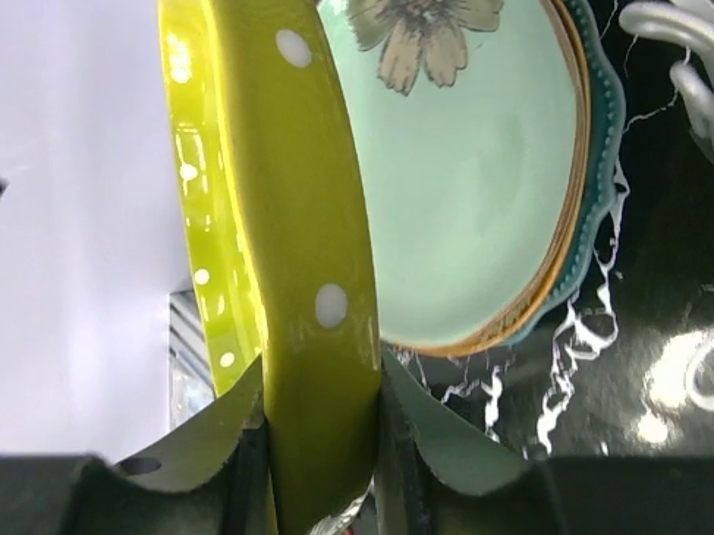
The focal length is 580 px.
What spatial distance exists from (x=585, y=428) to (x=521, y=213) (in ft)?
0.371

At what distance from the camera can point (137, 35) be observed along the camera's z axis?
0.541m

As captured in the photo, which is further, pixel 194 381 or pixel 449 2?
pixel 194 381

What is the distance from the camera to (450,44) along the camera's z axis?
0.885 ft

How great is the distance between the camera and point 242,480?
0.075 metres

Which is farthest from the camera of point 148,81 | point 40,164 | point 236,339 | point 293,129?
point 148,81

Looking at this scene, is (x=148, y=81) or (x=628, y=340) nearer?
(x=628, y=340)

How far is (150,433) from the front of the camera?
28.15 inches

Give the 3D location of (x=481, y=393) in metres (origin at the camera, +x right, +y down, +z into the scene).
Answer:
(0.070, 0.071, 0.325)

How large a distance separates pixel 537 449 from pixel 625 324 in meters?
0.086

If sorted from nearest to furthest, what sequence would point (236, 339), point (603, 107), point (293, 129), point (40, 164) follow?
point (293, 129), point (603, 107), point (236, 339), point (40, 164)

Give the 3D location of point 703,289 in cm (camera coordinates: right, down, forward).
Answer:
(13.7, 0.9, 23.1)

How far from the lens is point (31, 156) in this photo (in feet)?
1.707

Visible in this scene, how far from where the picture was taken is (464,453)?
0.258ft

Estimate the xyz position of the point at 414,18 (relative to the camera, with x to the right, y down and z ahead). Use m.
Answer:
(0.028, -0.121, 0.284)

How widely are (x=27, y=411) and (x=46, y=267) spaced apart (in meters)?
0.167

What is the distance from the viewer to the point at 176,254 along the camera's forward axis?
0.652m

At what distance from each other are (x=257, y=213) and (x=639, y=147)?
0.666 ft

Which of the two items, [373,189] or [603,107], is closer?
[603,107]

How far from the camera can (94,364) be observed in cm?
63.3

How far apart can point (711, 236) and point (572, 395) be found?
9.7 cm

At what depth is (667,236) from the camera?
239mm

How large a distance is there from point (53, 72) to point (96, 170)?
97mm
